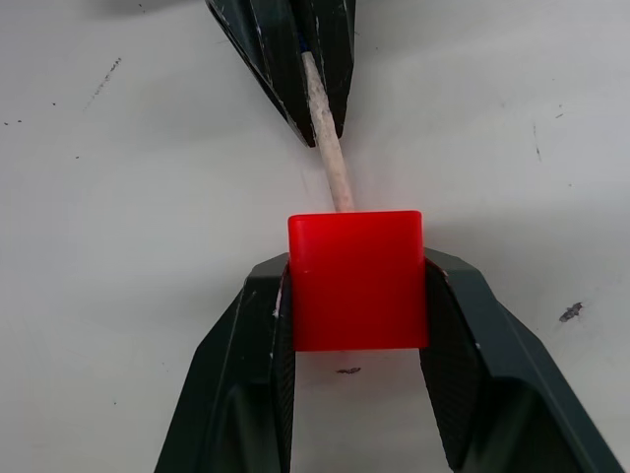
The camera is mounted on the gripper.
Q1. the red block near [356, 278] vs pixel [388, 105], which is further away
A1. Pixel [388, 105]

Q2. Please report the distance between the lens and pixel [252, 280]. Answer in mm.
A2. 76 mm

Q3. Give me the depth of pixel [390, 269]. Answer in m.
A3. 0.080 m

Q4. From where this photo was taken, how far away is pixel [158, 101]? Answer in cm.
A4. 11.0 cm

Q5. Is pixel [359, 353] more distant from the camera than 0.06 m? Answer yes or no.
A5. Yes

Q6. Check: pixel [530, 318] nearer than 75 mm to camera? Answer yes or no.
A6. No

